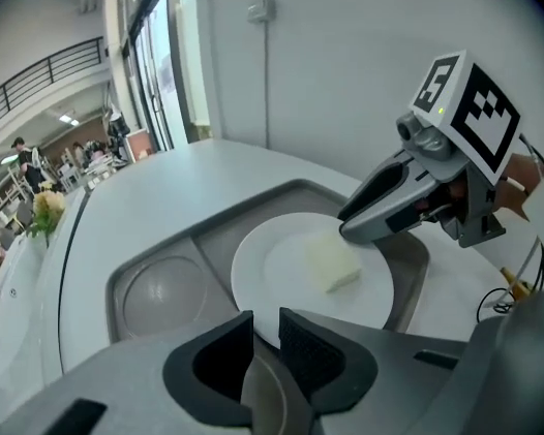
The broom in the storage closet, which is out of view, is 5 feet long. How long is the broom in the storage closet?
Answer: The broom in the storage closet is 5 feet long.
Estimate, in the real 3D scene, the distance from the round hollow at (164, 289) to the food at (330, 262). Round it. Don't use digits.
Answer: Seventeen centimetres
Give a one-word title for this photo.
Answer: Robotics
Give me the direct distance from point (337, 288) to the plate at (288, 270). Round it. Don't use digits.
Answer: Five centimetres
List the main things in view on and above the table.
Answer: Tray, plate, pale block, robot grippers
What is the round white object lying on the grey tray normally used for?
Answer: Serving or holding food
